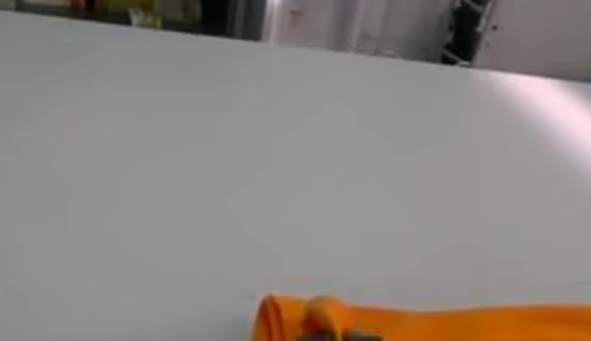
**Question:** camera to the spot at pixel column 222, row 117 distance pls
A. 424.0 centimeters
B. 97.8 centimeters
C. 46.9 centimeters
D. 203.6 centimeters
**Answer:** C

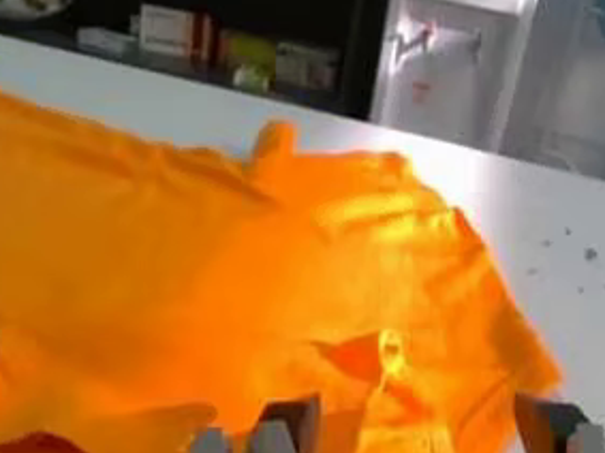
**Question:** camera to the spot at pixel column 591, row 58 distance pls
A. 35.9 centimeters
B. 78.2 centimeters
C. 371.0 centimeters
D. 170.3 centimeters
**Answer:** D

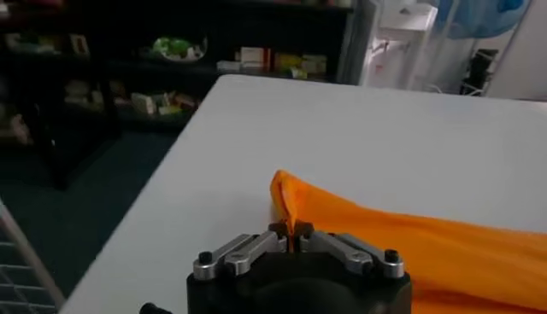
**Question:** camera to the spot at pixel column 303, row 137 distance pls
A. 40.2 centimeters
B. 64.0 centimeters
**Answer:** A

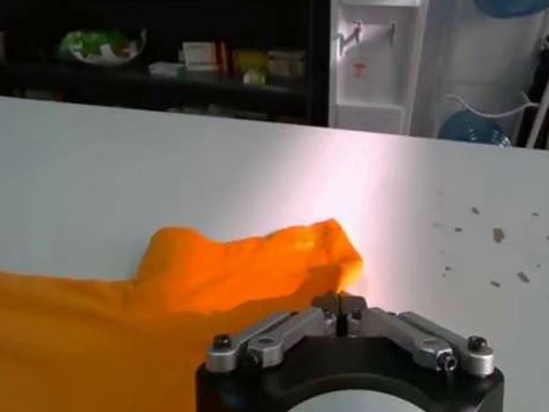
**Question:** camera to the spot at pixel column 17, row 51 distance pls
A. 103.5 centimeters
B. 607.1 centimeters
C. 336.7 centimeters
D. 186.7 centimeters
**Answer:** D

